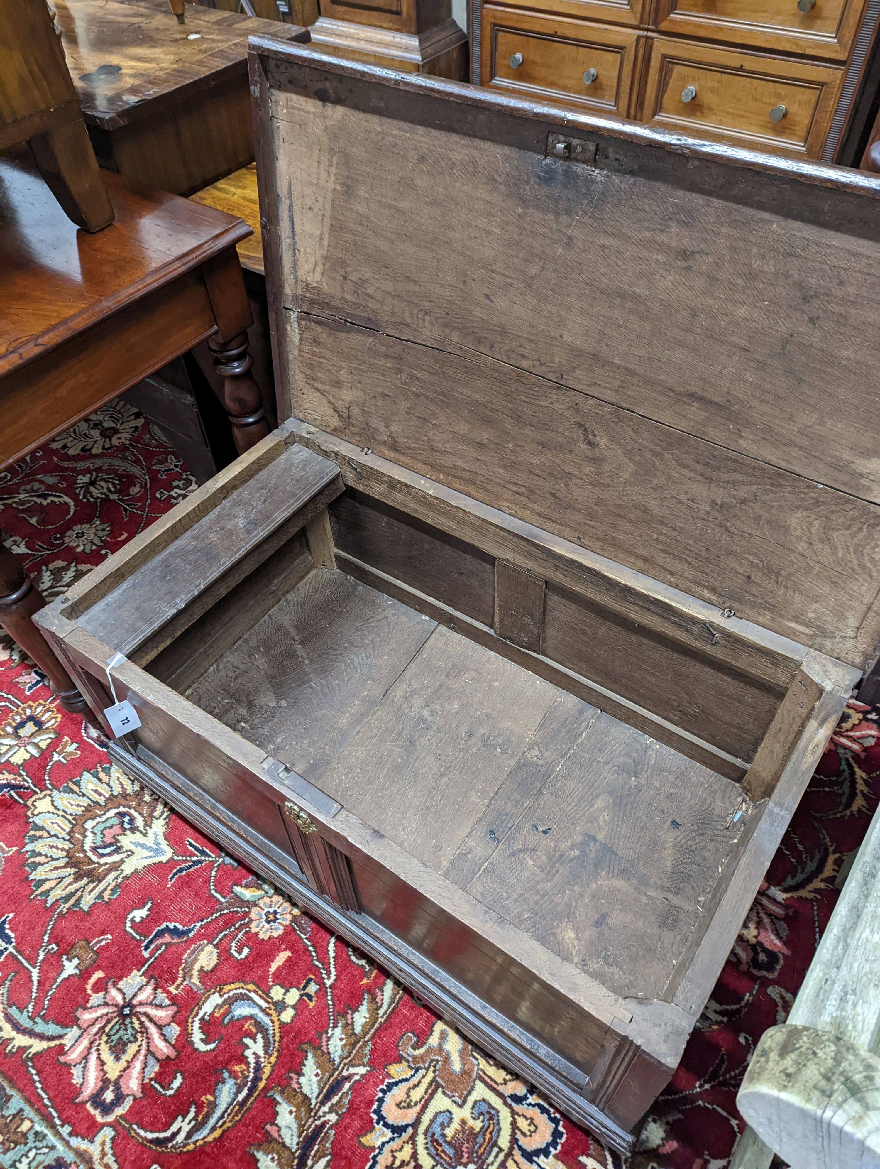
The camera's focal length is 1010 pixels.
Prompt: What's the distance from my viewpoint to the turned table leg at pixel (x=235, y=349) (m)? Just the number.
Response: 1.834

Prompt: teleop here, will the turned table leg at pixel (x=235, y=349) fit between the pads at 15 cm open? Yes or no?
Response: Yes

